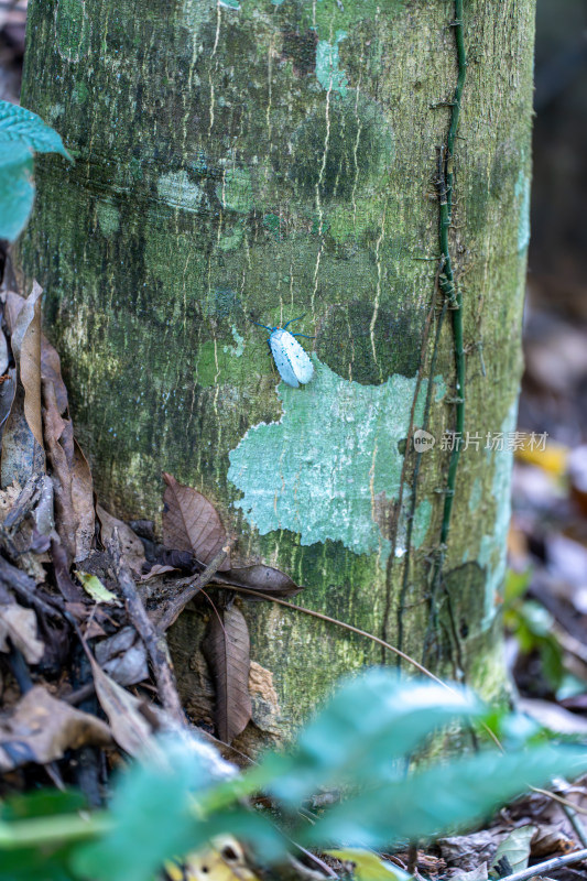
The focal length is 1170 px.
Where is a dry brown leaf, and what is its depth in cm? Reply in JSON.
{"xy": [31, 359], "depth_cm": 47.2}
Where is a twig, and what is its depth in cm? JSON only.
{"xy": [368, 637], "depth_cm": 48.8}
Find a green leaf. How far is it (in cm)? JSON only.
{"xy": [367, 731], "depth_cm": 32.4}
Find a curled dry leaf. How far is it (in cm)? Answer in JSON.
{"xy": [69, 480], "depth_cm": 46.7}
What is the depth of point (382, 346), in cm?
46.9
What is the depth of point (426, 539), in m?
0.50
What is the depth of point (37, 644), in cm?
40.3
